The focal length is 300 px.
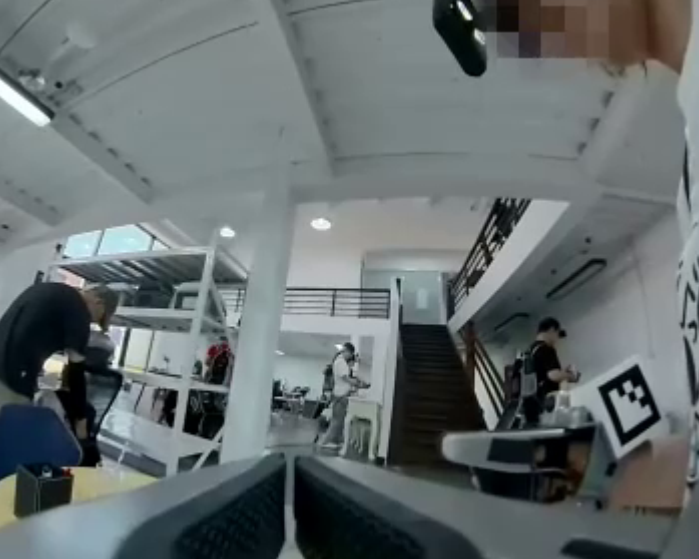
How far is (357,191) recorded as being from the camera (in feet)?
8.081

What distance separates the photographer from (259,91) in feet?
6.092

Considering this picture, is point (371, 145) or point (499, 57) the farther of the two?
point (371, 145)

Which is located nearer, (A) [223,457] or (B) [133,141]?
(A) [223,457]

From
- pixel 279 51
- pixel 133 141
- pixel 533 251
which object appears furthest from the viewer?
pixel 533 251

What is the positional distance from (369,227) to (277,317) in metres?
5.838

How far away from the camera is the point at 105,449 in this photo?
79.98 inches

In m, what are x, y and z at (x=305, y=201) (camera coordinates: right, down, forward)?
(-0.367, -0.682, 2.576)

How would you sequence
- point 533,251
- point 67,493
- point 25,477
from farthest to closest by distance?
point 533,251
point 67,493
point 25,477

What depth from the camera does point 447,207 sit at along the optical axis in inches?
309.35

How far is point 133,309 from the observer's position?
1.663 m

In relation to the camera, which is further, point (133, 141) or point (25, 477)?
point (133, 141)

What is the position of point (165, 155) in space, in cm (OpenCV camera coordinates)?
(-162.8, -118.8, 235.6)

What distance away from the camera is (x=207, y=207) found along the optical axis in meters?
2.683

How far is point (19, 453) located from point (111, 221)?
122.48 inches

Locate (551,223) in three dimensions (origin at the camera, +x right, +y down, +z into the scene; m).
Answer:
(1.887, -0.536, 2.668)

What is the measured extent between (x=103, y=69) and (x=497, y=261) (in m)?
4.721

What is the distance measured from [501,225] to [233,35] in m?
4.588

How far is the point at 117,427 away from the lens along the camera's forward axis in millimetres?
1531

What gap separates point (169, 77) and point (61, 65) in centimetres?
83.6

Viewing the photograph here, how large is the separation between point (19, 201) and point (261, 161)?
11.099 feet

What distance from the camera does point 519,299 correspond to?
5.069 m

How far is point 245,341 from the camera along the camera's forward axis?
1.966 metres
